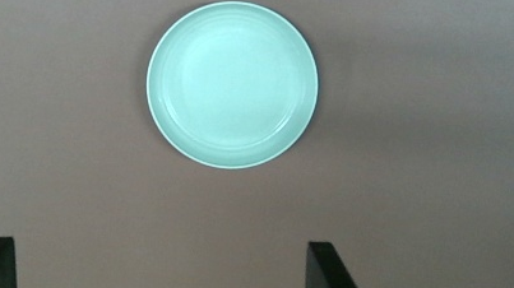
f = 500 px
camera to the green plate at (x=232, y=83) distance pls
[A] 42.7 centimetres
[B] 83.9 centimetres
[C] 59.9 centimetres
[D] 117.7 centimetres
C

Planning a pinch grasp: is the green plate at (x=232, y=83) narrower than the 10 centimetres finger gap?
[A] No
[B] Yes
A

